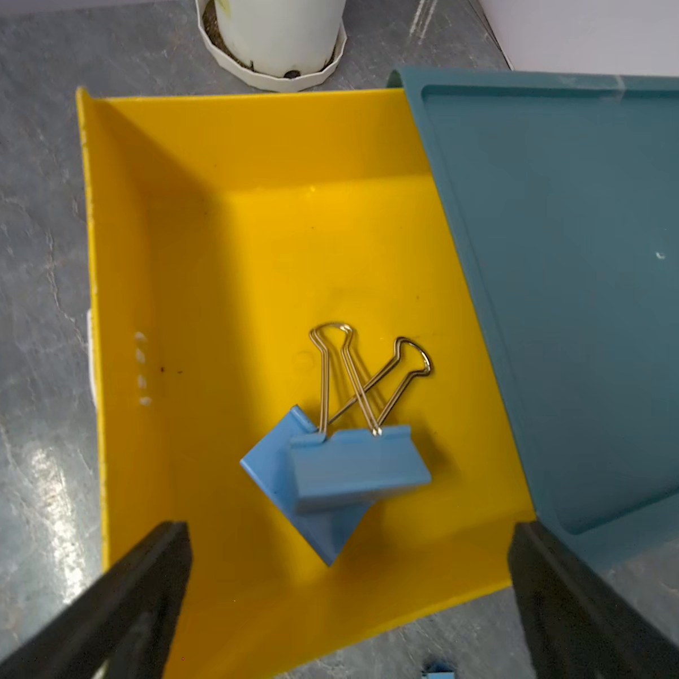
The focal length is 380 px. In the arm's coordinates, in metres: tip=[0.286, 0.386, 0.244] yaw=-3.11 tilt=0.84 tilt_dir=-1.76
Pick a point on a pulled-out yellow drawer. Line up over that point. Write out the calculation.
Pulled-out yellow drawer: at (211, 235)
Where the gripper would land: (280, 499)
Gap right in the picture ≈ -0.054 m
Gap up in the picture ≈ 0.125 m
Picture right, in the arm's axes = (cos(yaw), sin(yaw)) = (cos(-3.11), sin(-3.11)) = (-1.000, -0.032)
Picture up, in the arm's axes = (-sin(yaw), cos(yaw)) = (0.032, -1.000)
Move = gap right · picture right + gap up · picture up = -0.054 · (-1.000, -0.032) + 0.125 · (0.032, -1.000) = (0.058, -0.123) m
Goal = tip + move = (0.286, 0.386) + (0.058, -0.123) = (0.344, 0.263) m
Distance to move = √(0.058² + (-0.123)²) = 0.136 m
Lined up already (within 0.02 m)? 0.136 ≥ 0.02, so no
